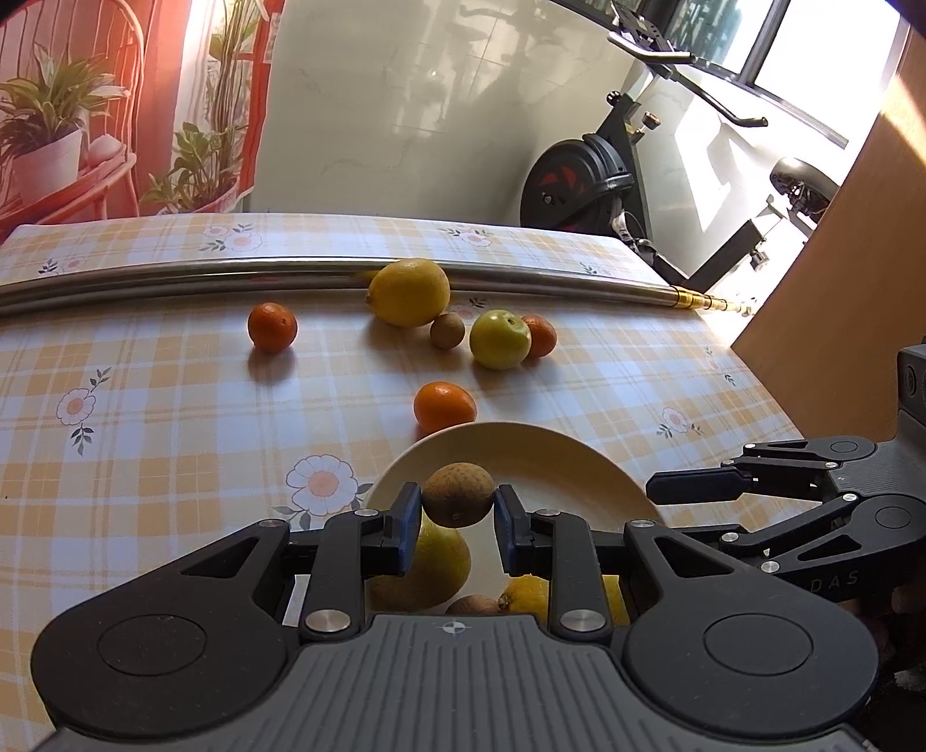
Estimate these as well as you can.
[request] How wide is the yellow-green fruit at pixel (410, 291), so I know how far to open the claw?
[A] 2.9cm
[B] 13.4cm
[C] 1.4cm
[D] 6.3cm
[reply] D
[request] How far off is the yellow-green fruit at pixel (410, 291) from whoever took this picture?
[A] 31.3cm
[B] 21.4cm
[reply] A
